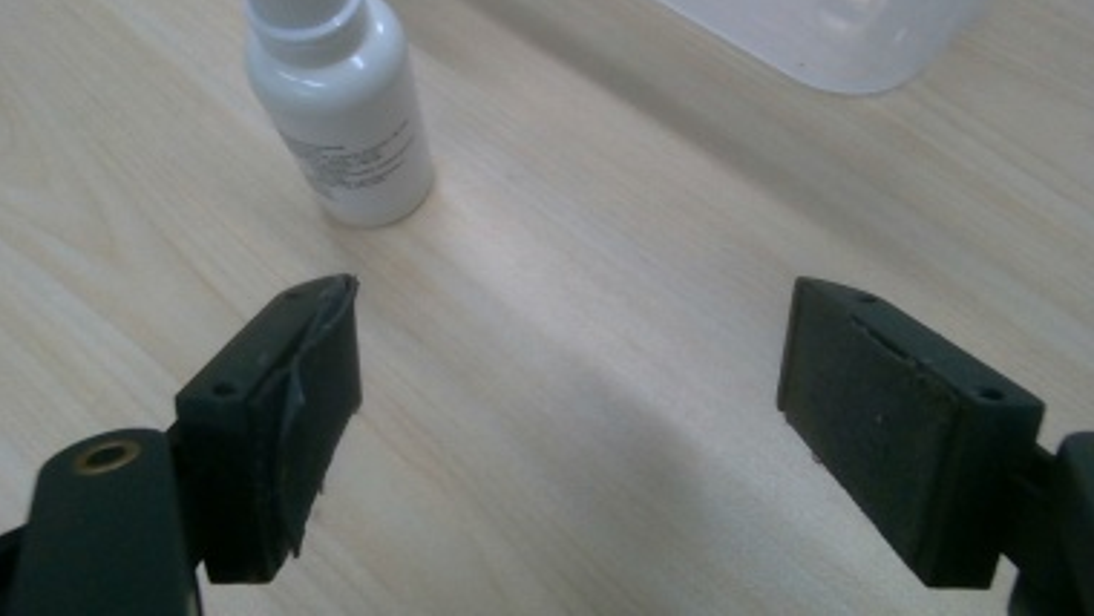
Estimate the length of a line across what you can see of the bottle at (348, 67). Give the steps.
True span ~ 2.9 cm
Opposite edges: (253, 87), (408, 55)
Span in the image = sqrt((408 - 253)**2 + (87 - 55)**2) = 158 px
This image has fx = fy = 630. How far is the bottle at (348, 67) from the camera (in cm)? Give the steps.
Depth = focal length * true span / span in the image = 630 * 2.9 / 158 = 11.6 cm
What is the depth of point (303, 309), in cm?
8.3
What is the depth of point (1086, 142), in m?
0.164
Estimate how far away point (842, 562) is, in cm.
12.6
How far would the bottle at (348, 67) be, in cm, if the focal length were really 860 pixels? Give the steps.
Depth = focal length * true span / span in the image = 860 * 2.9 / 158 = 15.8 cm
